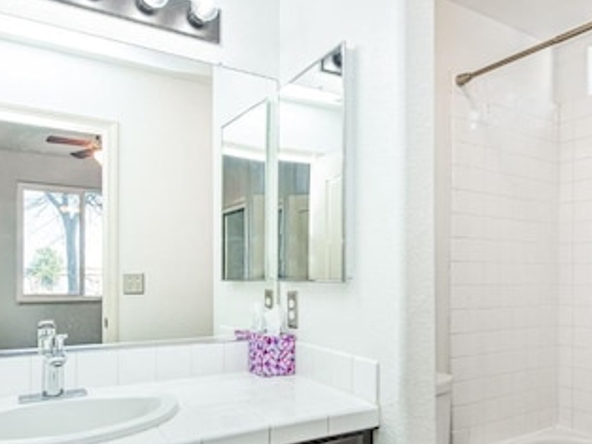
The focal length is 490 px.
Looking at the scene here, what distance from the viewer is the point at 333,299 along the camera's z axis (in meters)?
1.46

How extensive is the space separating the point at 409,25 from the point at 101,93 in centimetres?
96

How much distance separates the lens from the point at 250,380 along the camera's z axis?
151cm

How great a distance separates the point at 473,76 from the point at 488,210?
2.05 ft

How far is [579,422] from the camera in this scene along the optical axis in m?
2.39

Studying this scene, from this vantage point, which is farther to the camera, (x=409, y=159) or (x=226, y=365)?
(x=226, y=365)

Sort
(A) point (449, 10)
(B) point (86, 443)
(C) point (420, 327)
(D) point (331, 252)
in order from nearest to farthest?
(B) point (86, 443), (C) point (420, 327), (D) point (331, 252), (A) point (449, 10)

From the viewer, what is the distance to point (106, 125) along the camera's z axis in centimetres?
161

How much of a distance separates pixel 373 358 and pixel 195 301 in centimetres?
69

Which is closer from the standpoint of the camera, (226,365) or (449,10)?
(226,365)

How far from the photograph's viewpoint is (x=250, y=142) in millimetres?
1817

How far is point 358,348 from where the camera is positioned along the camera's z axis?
1.33 meters

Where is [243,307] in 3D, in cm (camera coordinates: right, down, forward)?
(-18, 32, 175)

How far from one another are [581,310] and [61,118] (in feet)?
8.26

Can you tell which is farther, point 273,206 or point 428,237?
point 273,206

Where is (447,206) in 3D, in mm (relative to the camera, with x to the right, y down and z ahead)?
(707, -59, 2232)

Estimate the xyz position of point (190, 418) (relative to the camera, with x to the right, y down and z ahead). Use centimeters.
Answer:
(-24, 47, 111)

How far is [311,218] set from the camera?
1.57m

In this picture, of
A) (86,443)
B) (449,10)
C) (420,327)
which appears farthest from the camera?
(449,10)

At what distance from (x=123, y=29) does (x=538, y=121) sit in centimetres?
205

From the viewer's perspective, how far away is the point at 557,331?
2.55 m

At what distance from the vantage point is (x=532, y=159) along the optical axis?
8.33ft

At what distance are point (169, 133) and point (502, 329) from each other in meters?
1.77
